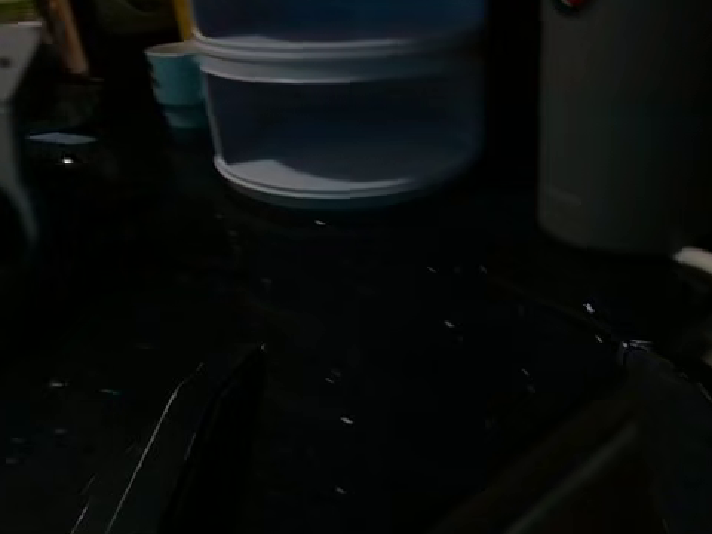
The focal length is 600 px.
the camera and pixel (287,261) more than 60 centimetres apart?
no
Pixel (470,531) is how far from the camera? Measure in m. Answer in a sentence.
Measured from the camera, pixel (470,531) is 0.201 metres away.
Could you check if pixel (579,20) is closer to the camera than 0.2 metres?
no
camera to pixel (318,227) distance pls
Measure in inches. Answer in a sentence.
Relative to the camera, pixel (318,227) sits at a depth of 15.9 inches.
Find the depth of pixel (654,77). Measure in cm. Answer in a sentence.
Pixel (654,77) appears at a camera distance of 28.8 centimetres.
